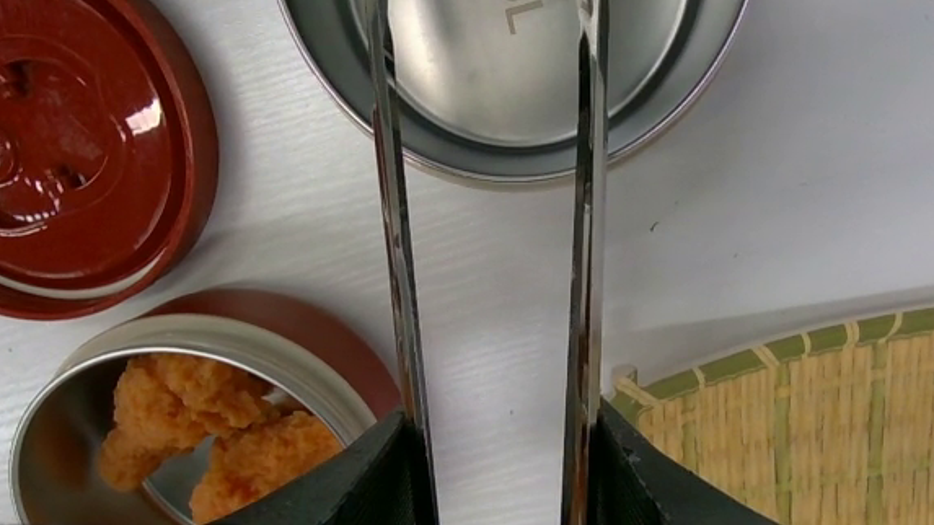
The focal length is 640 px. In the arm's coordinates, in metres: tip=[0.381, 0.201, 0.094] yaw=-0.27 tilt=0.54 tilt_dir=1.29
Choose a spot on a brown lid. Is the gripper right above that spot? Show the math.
Brown lid: pixel (106, 168)
Going straight down, the gripper lands at: (502, 309)
Offset right in the picture ~ -0.126 m
Offset up in the picture ~ 0.047 m
Picture right, in the arm's axes = (cos(yaw), sin(yaw)) = (cos(-0.27), sin(-0.27)) = (0.964, -0.267)
Picture up, in the arm's axes = (-sin(yaw), cos(yaw)) = (0.267, 0.964)
Move = offset right * picture right + offset up * picture up = -0.126 * (0.964, -0.267) + 0.047 * (0.267, 0.964) = (-0.109, 0.079) m
Goal = tip + move = (0.381, 0.201) + (-0.109, 0.079) = (0.272, 0.280) m
Length of the move = sqrt((-0.109)**2 + 0.079**2) = 0.135 m
Lined up (within 0.02 m)? 0.135 >= 0.02, so no
